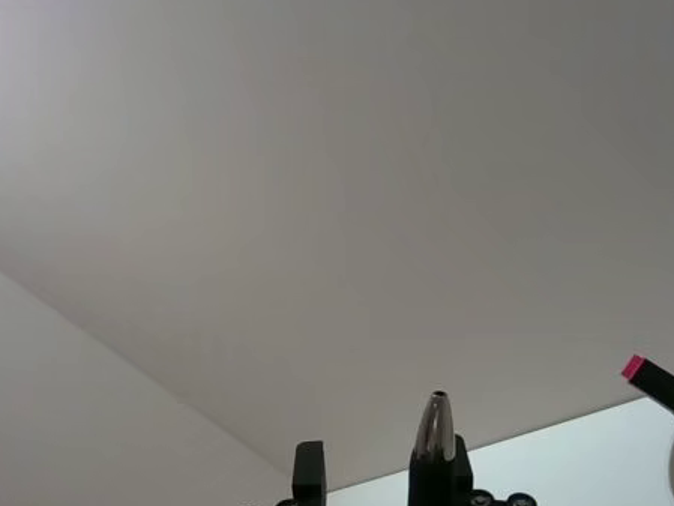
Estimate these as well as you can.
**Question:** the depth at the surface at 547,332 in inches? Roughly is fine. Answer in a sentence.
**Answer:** The camera is 18 in from the surface at 547,332.

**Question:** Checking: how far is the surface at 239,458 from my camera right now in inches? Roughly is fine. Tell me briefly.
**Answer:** 35 in or so.

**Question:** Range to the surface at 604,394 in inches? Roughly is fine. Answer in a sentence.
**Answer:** The depth is 19 in.

